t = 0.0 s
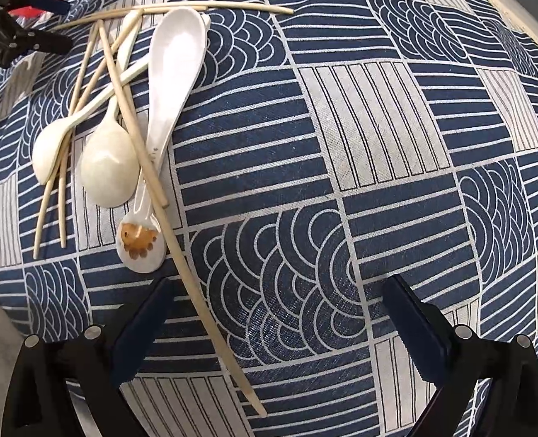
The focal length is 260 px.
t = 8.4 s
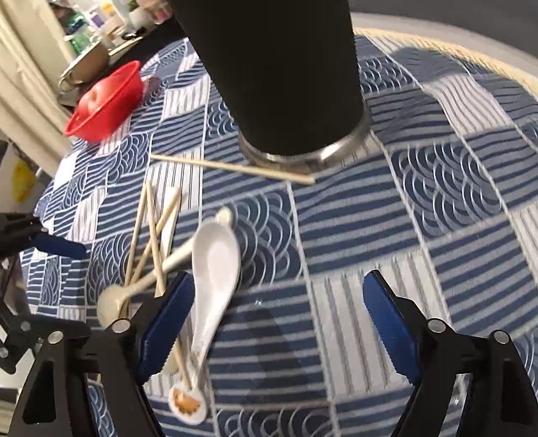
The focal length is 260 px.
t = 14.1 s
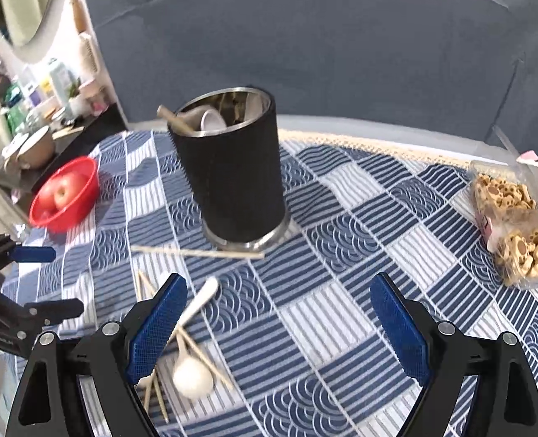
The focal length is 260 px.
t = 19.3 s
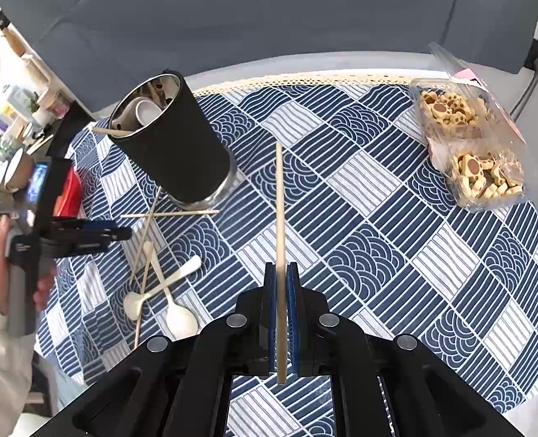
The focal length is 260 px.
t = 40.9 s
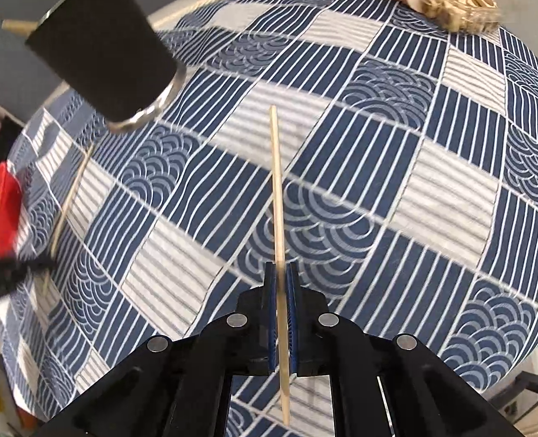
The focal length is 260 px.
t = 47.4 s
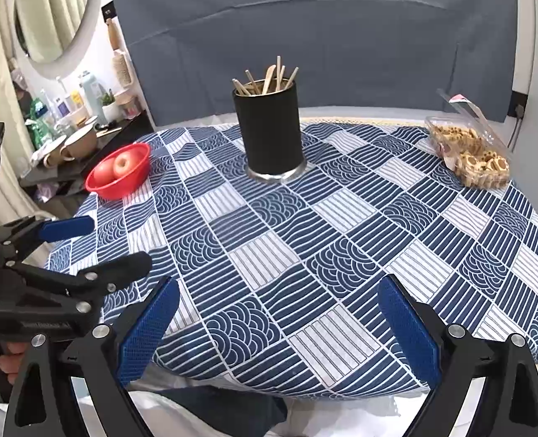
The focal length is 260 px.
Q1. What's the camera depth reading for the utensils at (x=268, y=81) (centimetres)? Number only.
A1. 40.8

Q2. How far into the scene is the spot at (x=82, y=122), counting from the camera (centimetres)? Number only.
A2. 70.8

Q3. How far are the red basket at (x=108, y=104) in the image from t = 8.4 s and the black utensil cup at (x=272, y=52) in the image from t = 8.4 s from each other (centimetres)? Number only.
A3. 30.9

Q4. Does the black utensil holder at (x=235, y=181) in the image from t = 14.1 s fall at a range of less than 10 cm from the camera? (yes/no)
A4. No

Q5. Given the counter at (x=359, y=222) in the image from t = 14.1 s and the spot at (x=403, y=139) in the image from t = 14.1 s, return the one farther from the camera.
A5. spot at (x=403, y=139) in the image from t = 14.1 s

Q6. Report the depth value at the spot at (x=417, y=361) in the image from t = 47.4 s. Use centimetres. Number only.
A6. 6.9

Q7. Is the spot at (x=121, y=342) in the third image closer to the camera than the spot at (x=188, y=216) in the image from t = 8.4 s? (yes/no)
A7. Yes

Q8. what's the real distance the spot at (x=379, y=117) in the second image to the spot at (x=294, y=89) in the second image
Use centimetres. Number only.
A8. 9.6

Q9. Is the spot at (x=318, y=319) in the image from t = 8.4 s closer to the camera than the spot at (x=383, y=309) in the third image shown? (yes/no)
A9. No

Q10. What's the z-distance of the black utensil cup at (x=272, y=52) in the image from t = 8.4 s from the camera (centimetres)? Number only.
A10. 11.2

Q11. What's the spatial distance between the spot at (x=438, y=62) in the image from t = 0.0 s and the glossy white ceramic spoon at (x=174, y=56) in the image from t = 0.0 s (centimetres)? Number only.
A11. 17.0

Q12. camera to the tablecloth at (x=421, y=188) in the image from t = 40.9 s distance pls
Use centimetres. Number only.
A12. 15.0

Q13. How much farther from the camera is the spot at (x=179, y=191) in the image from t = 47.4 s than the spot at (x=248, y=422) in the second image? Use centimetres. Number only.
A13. 36.4

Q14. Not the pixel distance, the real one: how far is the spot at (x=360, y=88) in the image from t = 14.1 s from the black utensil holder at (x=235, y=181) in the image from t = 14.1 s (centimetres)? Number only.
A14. 34.2

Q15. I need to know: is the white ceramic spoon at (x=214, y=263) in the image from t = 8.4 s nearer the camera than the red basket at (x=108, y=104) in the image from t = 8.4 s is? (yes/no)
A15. Yes

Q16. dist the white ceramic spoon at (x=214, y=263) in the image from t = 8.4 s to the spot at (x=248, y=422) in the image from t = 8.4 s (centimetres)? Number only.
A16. 10.5

